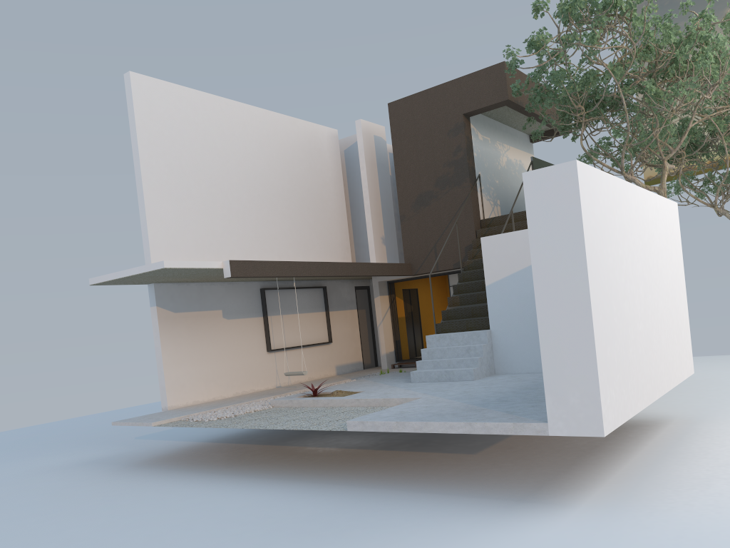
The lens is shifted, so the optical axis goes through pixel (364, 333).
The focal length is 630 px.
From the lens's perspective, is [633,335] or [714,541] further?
[633,335]

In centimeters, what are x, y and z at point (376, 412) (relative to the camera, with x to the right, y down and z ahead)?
(14, 93, 742)

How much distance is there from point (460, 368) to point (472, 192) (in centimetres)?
439

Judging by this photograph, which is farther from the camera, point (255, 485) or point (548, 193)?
point (255, 485)

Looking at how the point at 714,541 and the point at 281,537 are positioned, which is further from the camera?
the point at 281,537

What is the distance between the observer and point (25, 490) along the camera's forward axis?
882cm

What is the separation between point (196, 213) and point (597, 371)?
8421 millimetres

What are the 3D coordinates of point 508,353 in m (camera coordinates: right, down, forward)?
(2.31, 0.32, 10.14)

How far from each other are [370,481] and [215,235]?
257 inches

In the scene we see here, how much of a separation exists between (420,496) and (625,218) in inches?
139

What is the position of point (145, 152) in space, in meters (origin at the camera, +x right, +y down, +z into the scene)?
(-3.77, -3.11, 10.81)

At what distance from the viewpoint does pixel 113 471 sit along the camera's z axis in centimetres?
952

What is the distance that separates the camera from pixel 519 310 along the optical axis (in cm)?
997

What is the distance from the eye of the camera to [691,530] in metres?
4.76

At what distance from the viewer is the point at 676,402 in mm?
10207

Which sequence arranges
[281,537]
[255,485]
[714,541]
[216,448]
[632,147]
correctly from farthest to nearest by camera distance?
1. [632,147]
2. [216,448]
3. [255,485]
4. [281,537]
5. [714,541]

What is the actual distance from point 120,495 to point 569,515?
5461 millimetres

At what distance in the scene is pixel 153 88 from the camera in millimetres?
11036

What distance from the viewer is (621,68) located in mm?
9383

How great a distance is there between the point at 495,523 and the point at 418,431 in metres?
1.38

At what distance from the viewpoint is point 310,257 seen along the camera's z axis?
551 inches

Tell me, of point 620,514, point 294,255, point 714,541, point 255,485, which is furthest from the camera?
point 294,255

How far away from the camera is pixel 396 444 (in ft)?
30.4
